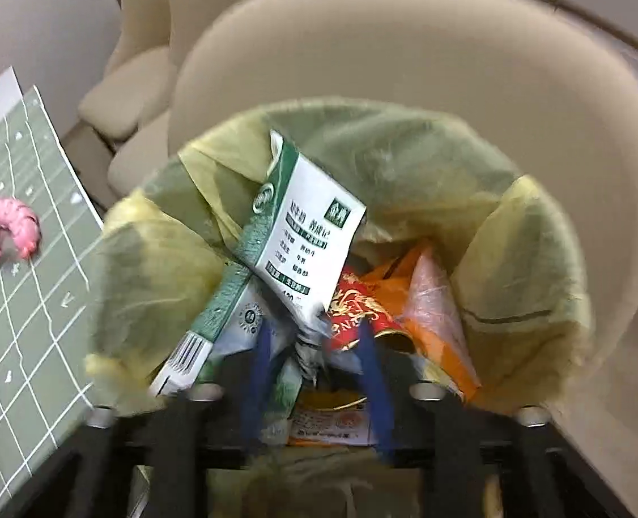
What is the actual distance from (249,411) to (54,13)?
2.206 m

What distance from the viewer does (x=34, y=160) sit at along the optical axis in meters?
0.323

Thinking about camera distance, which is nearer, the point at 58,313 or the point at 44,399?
the point at 44,399

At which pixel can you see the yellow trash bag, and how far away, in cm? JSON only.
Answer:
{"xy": [153, 265], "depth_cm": 15.8}

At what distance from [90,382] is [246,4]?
271 mm

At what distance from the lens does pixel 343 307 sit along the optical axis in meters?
0.183

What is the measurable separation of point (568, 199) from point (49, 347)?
0.367 m

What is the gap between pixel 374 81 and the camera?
0.180 m

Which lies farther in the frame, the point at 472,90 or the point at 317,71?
the point at 317,71

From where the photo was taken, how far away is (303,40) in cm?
17.6

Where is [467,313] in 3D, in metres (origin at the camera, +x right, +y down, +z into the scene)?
(0.086, 0.032, 0.190)

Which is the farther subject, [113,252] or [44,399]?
[44,399]

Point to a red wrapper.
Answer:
(358, 312)

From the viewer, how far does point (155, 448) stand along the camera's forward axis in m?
0.058

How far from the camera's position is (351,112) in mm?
191

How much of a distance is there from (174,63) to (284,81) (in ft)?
2.781

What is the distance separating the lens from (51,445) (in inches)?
6.73

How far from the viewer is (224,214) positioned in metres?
0.201

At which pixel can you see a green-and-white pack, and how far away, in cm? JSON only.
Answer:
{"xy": [307, 232], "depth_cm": 19.2}

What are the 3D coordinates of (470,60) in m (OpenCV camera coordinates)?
(0.081, -0.104, 0.152)
